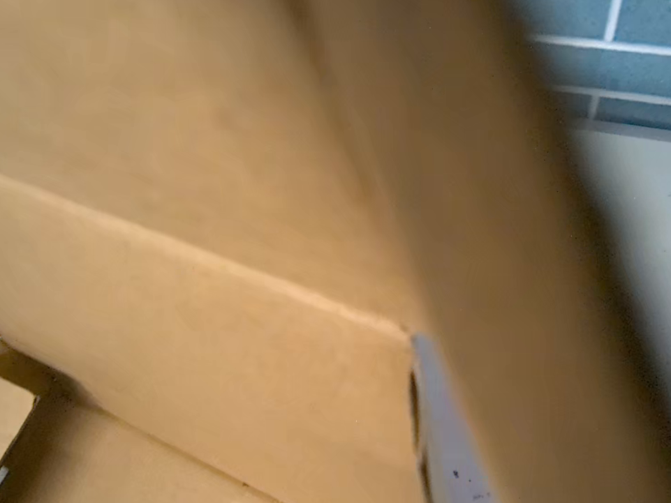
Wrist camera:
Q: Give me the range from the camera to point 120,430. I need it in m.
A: 0.299
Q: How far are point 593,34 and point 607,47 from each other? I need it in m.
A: 0.015
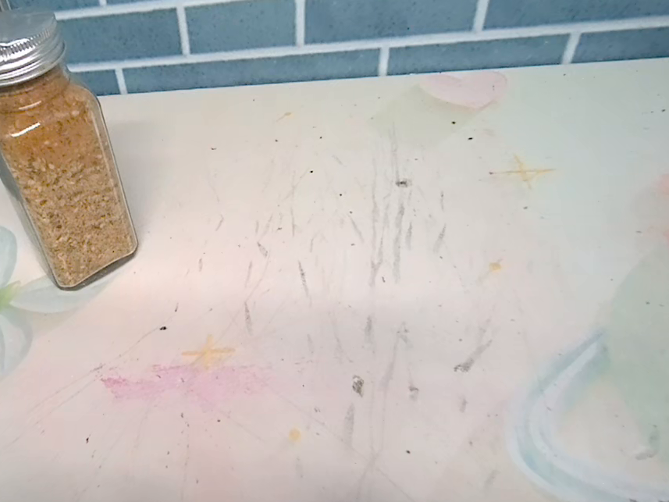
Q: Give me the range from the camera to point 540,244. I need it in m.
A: 0.291
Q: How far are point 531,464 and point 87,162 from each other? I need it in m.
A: 0.212
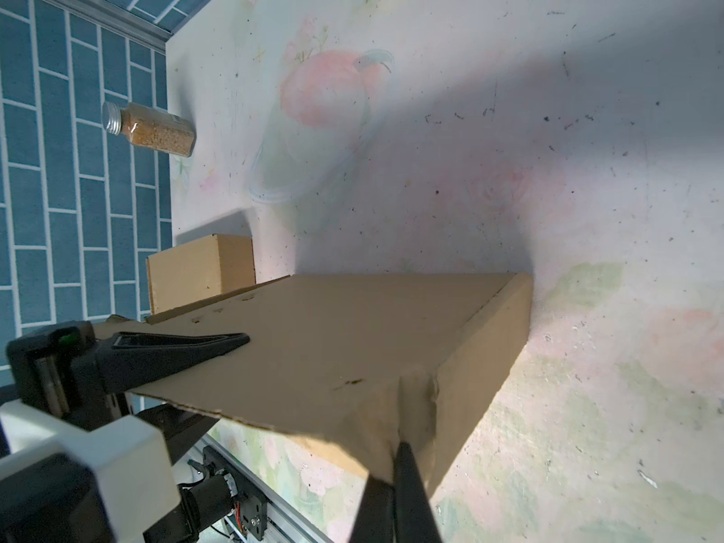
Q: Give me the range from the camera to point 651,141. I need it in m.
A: 0.177
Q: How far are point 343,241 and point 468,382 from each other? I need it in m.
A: 0.246
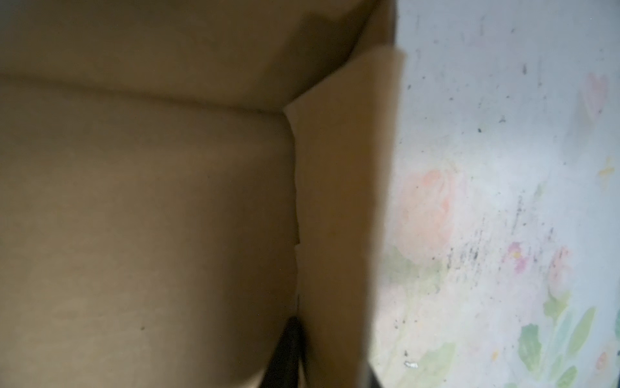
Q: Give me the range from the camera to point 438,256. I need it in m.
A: 0.128
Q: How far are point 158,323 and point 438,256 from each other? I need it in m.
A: 0.139
